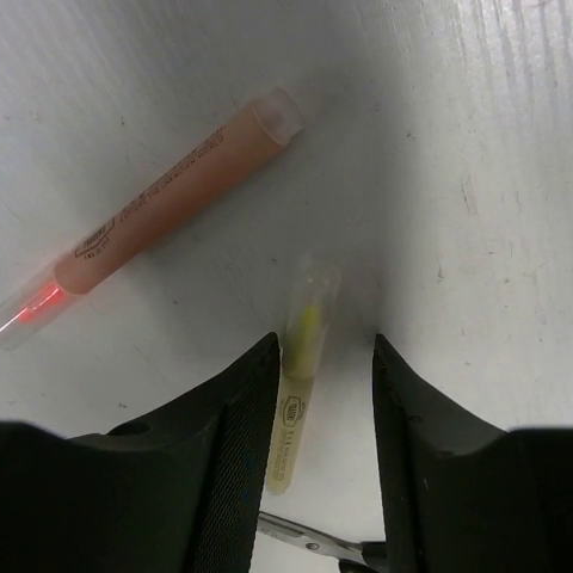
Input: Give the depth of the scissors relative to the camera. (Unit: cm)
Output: approx. 24.6cm
